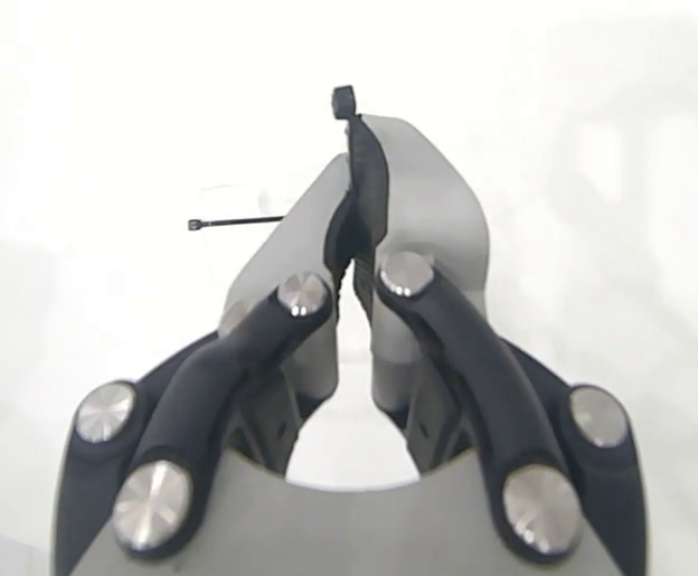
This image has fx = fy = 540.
Camera-to-spot at (7,438) range? Give it in inches. Roughly is fine. Number only.
14

Taking depth into account, what's the distance between the spot at (582,360) and the spot at (469,333)? Give it in inches. Roughly is fine. Number only.
6

Which one is more in the foreground, the spot at (582,360) or the spot at (482,356)?
spot at (482,356)

Is the spot at (310,226) in front of the spot at (375,55), as seen from the camera?
yep

Depth estimate for the spot at (383,59), please. Give it in inches. Roughly is fine. Number only.
8

how far away is the spot at (469,333) from the camera in this shot
Give it in inches. Roughly is fine. Number only.
3

How much distance lies between the spot at (375,55) and the spot at (310,226), point to point? Give it in inches. Roughly is fine. Number only.
6

